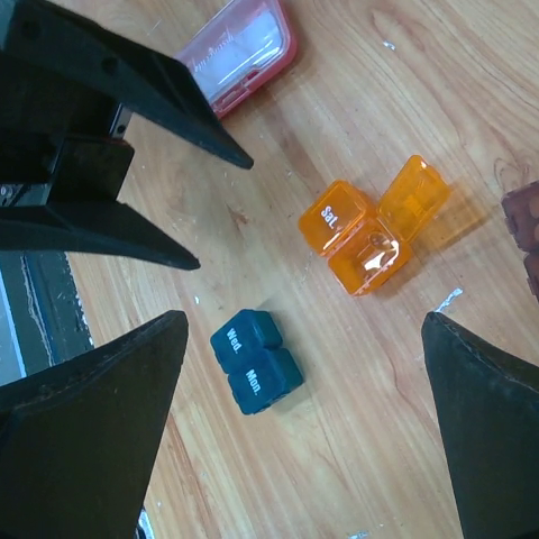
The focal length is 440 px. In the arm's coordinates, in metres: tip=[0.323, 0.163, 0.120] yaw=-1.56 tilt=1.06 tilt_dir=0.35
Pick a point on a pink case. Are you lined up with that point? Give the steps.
Pink case: at (244, 45)
Going straight down, the gripper lands at: (409, 318)
Gap right in the picture: about -0.107 m
Gap up in the picture: about 0.185 m
Picture right, in the arm's axes = (cos(yaw), sin(yaw)) = (cos(-1.56), sin(-1.56)) = (0.011, -1.000)
Picture up, in the arm's axes = (-sin(yaw), cos(yaw)) = (1.000, 0.011)
Move = gap right * picture right + gap up * picture up = -0.107 * (0.011, -1.000) + 0.185 * (1.000, 0.011) = (0.184, 0.109) m
Goal = tip + move = (0.323, 0.163) + (0.184, 0.109) = (0.507, 0.272) m
Length of the move = sqrt(0.184^2 + 0.109^2) = 0.214 m
Lined up (within 0.02 m)? 0.214 >= 0.02, so no
